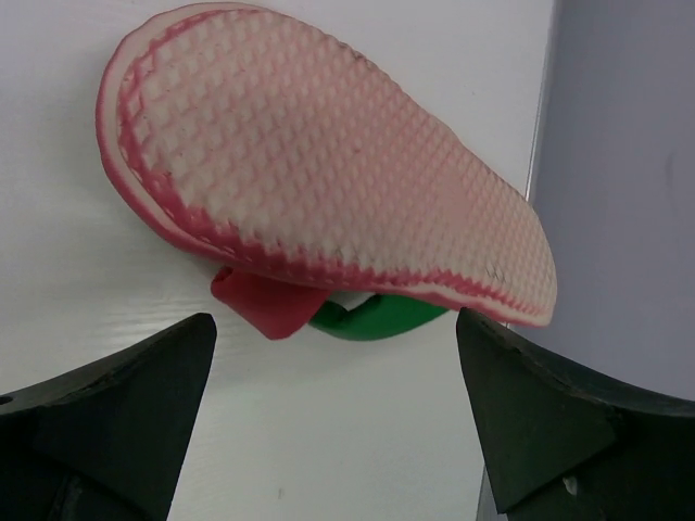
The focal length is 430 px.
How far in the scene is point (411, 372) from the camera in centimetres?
29.7

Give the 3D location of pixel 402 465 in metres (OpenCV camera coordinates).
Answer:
(0.039, 0.147, 0.311)

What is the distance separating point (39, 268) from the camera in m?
0.17

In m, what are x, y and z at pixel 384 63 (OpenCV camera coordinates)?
(0.020, -0.110, 0.235)

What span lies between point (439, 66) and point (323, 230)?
0.17m

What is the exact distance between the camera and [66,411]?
0.234ft

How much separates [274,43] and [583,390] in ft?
0.47

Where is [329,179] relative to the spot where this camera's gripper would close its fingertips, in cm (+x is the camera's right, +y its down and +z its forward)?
(-0.2, -4.9, 0.5)

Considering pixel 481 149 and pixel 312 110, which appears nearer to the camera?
pixel 312 110

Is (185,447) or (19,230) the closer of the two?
(185,447)

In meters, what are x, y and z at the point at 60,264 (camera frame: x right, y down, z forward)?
(-0.115, 0.000, 0.168)

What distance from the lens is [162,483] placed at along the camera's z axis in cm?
10.6

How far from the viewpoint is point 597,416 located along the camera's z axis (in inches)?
2.54

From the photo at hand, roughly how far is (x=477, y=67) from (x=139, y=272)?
0.24 m

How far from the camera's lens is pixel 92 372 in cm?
9.0

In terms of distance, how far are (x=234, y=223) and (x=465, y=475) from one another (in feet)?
1.09

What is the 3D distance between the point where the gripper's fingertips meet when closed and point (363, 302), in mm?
49

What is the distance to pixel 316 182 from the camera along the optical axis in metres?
0.15

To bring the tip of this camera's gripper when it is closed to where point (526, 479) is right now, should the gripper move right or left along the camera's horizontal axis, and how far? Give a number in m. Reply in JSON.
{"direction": "right", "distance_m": 0.043}

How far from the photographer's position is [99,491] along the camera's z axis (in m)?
0.08

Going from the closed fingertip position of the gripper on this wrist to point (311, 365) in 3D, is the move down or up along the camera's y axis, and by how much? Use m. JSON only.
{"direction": "down", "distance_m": 0.039}

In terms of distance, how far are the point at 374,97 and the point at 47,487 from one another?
0.17 meters

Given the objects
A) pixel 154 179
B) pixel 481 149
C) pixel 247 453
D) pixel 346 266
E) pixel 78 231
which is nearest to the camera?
pixel 154 179

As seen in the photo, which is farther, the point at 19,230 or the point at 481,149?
the point at 481,149

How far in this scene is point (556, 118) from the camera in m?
0.34

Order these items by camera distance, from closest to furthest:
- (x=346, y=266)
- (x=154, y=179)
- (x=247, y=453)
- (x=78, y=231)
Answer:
(x=154, y=179)
(x=346, y=266)
(x=78, y=231)
(x=247, y=453)

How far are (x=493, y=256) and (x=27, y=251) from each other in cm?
20.2
